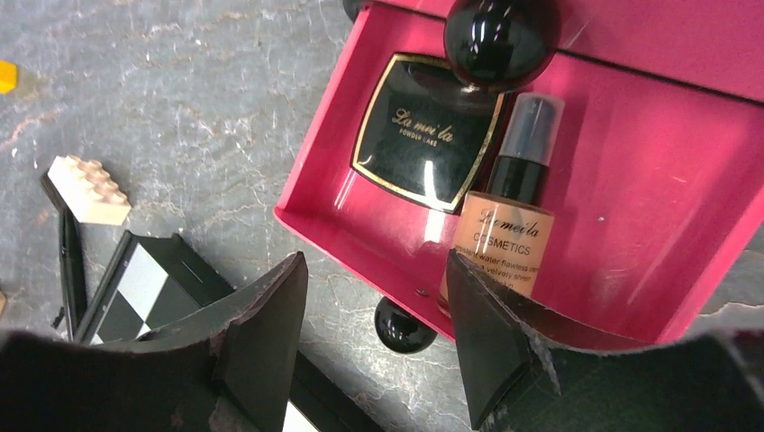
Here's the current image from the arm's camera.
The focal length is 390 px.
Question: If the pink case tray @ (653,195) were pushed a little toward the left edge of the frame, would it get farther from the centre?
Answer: no

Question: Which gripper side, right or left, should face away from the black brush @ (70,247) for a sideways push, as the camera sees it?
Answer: right

